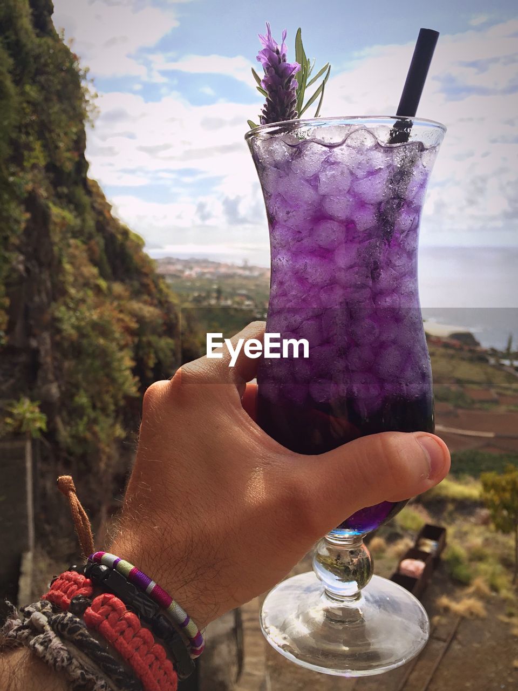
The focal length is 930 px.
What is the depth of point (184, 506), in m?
0.365
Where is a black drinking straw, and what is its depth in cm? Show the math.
Position in the image: (414, 84)
Edges: (396, 142), (431, 29)
Span in the image = √((431 - 396)² + (142 - 29)²) = 118 px
Physical span ≈ 4.8 cm
Distance from the camera = focal length · physical span / span in the image = 930 · 4.8 / 118 = 37.8 cm
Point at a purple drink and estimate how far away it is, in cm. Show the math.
Position in the image: (345, 288)
Edges: (341, 121), (348, 529)
Span in the image = √((348 - 341)² + (529 - 121)²) = 408 px
Physical span ≈ 16.2 cm
Distance from the camera = focal length · physical span / span in the image = 930 · 16.2 / 408 = 36.9 cm
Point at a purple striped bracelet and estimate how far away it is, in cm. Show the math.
Position in the image: (155, 596)
Edges: (95, 552), (204, 643)
Span in the image = √((204 - 95)² + (643 - 552)²) = 142 px
Physical span ≈ 5.4 cm
Distance from the camera = focal length · physical span / span in the image = 930 · 5.4 / 142 = 35.4 cm
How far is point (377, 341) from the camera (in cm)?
37.1
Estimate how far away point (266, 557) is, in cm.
36.3
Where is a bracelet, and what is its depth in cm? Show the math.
Position in the image: (143, 613)
Edges: (90, 562), (194, 668)
Span in the image = √((194 - 90)² + (668 - 562)²) = 148 px
Physical span ≈ 5.6 cm
Distance from the camera = focal length · physical span / span in the image = 930 · 5.6 / 148 = 35.2 cm
